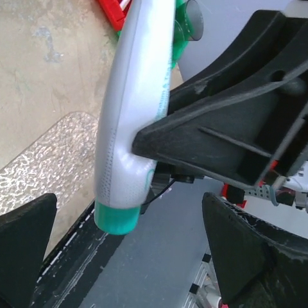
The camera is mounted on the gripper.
[request] what depth is the tube seen at <126, 122> at
Give it in meters. No need to be exact.
[reply] The camera sees the tube seen at <126, 122> at a depth of 0.12 metres.
